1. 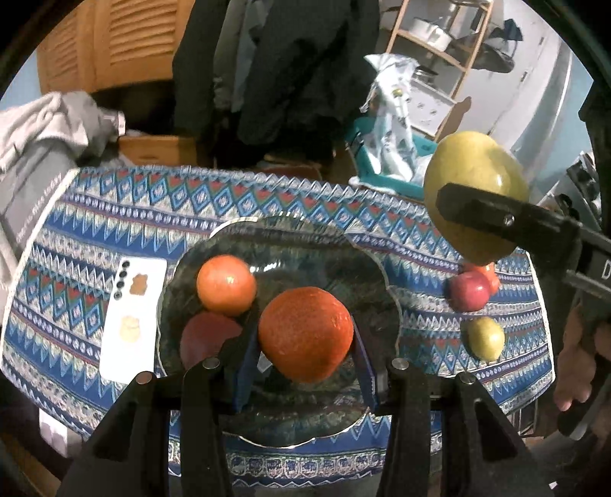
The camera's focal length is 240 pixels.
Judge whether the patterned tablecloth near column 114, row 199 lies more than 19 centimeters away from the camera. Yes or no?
yes

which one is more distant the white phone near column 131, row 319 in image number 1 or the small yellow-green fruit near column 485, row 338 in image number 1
the small yellow-green fruit

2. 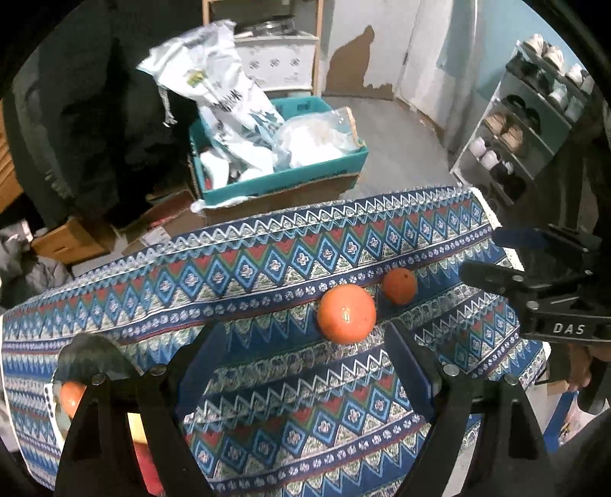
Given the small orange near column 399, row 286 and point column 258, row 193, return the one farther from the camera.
point column 258, row 193

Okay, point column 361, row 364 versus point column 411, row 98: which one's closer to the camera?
point column 361, row 364

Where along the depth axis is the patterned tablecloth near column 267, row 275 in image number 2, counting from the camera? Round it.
29 centimeters

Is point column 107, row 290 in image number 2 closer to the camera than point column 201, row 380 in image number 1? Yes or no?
no

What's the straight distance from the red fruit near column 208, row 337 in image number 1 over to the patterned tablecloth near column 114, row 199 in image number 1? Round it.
28 centimeters

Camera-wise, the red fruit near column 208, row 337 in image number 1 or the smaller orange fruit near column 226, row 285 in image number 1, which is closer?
the red fruit

